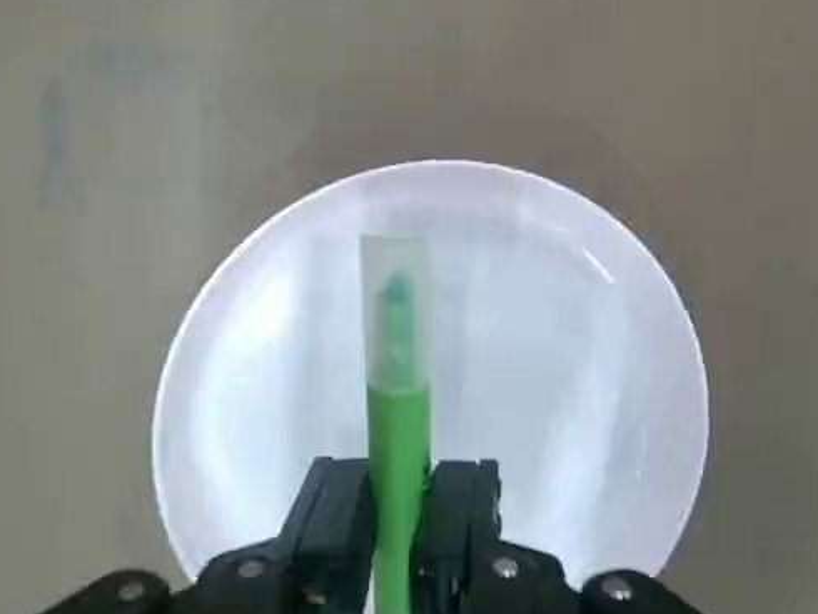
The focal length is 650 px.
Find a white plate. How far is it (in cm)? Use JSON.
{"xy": [571, 379], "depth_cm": 22.8}
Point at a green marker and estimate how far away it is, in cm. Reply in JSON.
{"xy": [389, 426], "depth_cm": 13.0}
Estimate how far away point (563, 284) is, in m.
0.222
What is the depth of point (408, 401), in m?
0.130
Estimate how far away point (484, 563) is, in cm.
10.2
